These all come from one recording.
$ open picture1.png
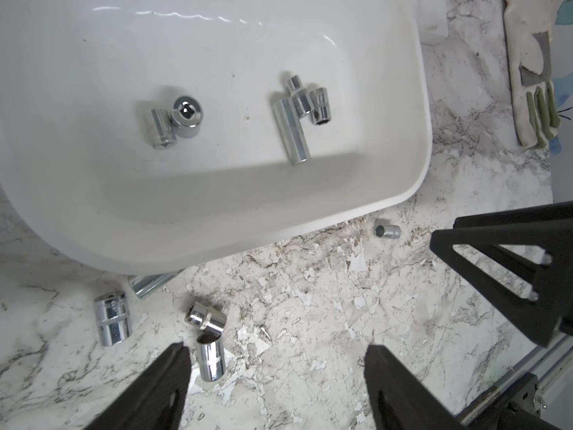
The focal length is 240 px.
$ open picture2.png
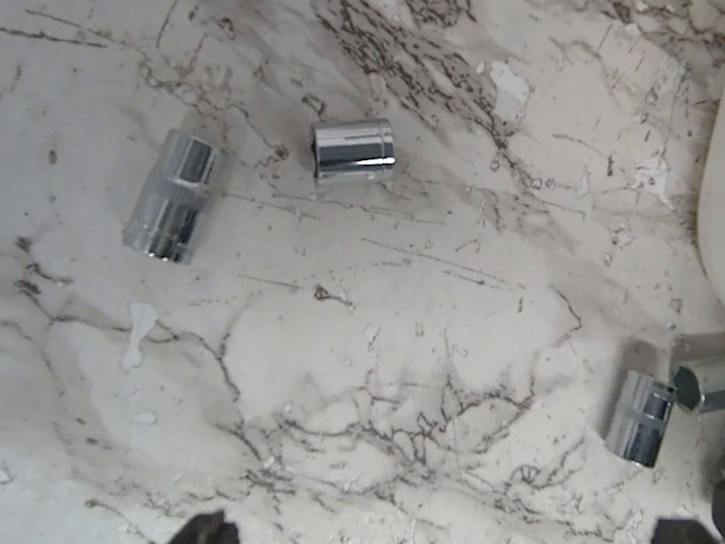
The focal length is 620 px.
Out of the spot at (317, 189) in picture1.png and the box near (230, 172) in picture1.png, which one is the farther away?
the spot at (317, 189) in picture1.png
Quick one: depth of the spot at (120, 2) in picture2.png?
Its depth is about 0.162 metres.
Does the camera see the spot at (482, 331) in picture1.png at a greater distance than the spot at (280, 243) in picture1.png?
Yes.
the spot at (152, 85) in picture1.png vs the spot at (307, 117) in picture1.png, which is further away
Farther: the spot at (307, 117) in picture1.png
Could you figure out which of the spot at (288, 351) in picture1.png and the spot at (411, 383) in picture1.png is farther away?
I think the spot at (288, 351) in picture1.png.
